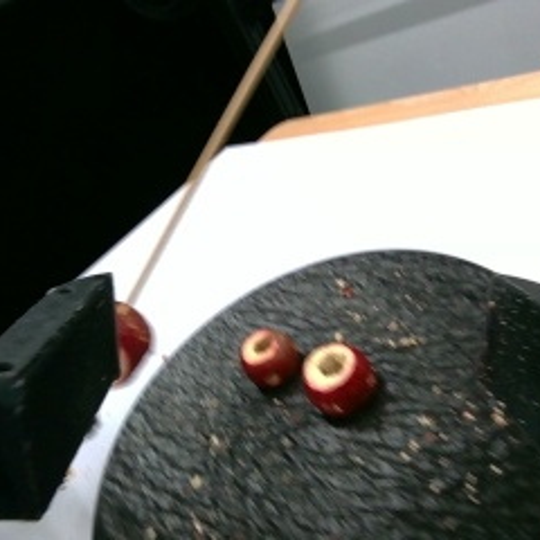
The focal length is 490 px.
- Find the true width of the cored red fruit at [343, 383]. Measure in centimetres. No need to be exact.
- 3 centimetres.
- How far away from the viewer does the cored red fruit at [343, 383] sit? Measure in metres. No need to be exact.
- 0.20 metres.
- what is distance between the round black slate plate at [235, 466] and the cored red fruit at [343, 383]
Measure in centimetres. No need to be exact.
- 6 centimetres.
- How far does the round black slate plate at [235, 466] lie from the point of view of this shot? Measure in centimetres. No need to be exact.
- 22 centimetres.
